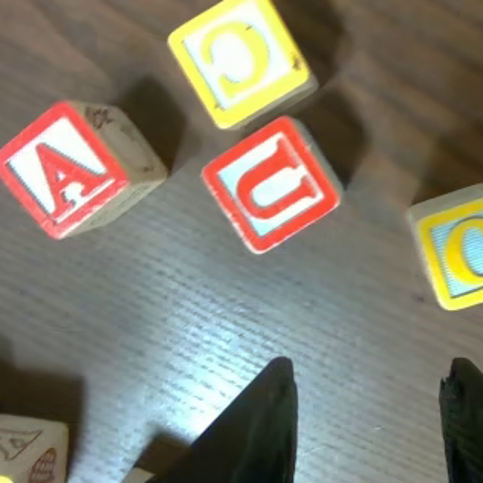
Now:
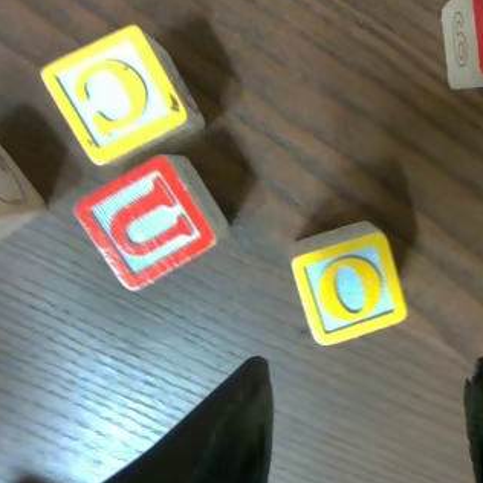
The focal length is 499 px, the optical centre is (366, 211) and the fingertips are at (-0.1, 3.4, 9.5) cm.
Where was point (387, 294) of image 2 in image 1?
out of view
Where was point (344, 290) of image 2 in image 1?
[471, 253]
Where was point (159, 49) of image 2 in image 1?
[275, 10]
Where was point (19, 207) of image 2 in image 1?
[148, 174]
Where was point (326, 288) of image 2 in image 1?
[452, 250]
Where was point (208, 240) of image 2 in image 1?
[332, 202]
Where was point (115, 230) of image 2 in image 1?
[241, 193]
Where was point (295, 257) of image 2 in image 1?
[419, 219]
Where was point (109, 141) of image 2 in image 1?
[233, 104]
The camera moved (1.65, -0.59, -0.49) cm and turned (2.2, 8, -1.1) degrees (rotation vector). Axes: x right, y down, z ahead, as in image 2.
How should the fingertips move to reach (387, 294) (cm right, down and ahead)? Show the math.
Match in image 1: out of view, so can't triangulate
Estimated depth ≈ 15.2 cm
Right of the camera = (x − centre x) × depth / focal length = (387 − 366) × 15.2 / 499 = 0.6 cm
Down from the camera = (y − centre y) × depth / focal length = (294 − 211) × 15.2 / 499 = 2.5 cm
Offset = (right, down, depth) − fingertips = (0.6, 2.5, 15.2) − (-0.1, 3.4, 9.5) = (0.7, -0.9, 5.7) cm
Between the fingers? no
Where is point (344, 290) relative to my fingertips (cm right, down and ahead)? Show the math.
Match in image 1: (471, 253)
Lens distortion: small
With the camera's turn undone = (471, 253) rotated by (-2.2, -8, 1.1) degrees = (399, 273)
Disparity in x = 399 − 344 = 55 px
Pixels from centre = 399 − 366 = 33 px
Depth = (focal length × move right − pixels from centre × move ahead) / disparity = (499 × 1.65 − 33 × (-0.49)) / 55 = (823.35 − (-16.17)) / 55 = 839.52 / 55 = 15.3 cm
Right of the camera = (x − centre x) × depth / focal length = (344 − 366) × 15.3 / 499 = -0.7 cm
Down from the camera = (y − centre y) × depth / focal length = (290 − 211) × 15.3 / 499 = 2.4 cm
Offset = (right, down, depth) − fingertips = (-0.7, 2.4, 15.3) − (-0.1, 3.4, 9.5) = (-0.6, -1.0, 5.8) cm
Between the fingers? no
